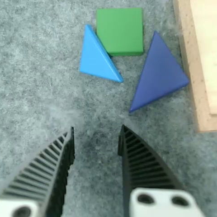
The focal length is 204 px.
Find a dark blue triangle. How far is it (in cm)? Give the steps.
Location: (159, 74)
Edge pixels: (141, 71), (186, 85)
Span in the image = √((186 - 141)² + (85 - 71)²) = 47 px
Real span ≈ 3.3 cm
Distance from the camera = focal length × real span / span in the image = 204 × 3.3 / 47 = 14.3 cm
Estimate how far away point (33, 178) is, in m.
0.090
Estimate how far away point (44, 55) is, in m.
0.168
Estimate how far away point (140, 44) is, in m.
0.156
